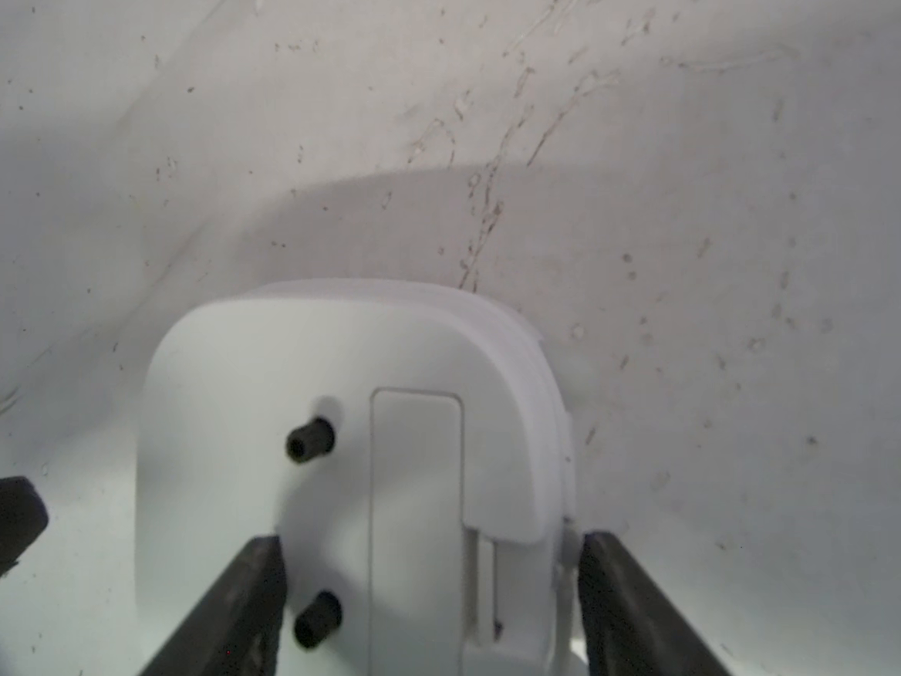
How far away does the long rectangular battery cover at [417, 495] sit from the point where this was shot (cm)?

9.1 cm

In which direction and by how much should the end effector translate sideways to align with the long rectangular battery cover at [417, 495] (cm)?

Left by 0.2 cm

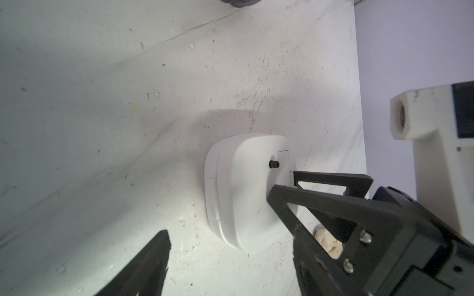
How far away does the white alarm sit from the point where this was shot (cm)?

12.5 cm

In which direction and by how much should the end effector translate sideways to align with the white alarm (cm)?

Right by 0.6 cm

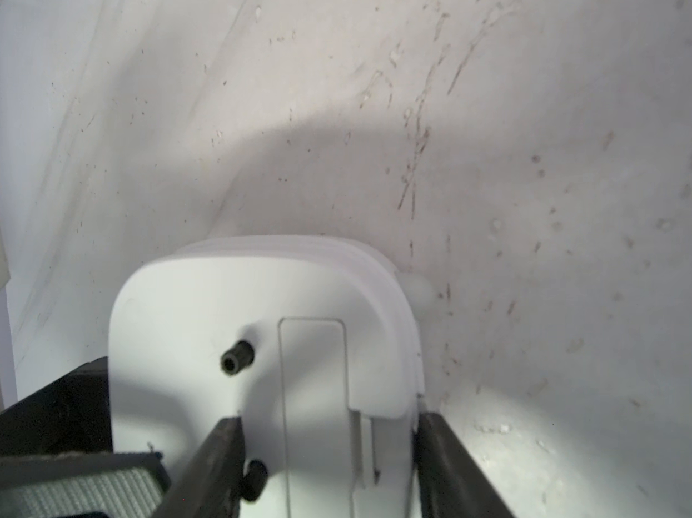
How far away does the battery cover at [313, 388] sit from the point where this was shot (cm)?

9.0 cm

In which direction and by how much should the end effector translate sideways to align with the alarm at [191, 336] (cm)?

Left by 3.8 cm

